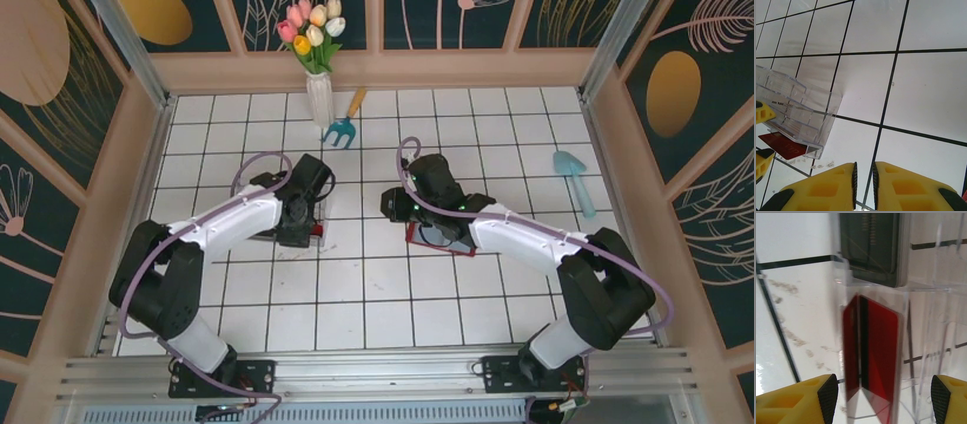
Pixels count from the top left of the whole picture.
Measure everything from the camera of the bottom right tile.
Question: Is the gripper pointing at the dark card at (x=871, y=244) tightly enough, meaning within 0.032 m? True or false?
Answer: false

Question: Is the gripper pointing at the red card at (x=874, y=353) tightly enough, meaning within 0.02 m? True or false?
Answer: true

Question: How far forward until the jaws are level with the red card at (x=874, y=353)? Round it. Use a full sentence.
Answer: The red card at (x=874, y=353) lies ahead of the gripper tips, along the gripper axis, by 0.03 m.

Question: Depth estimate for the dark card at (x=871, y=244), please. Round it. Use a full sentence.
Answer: The estimated depth of the dark card at (x=871, y=244) from the camera is 0.09 m.

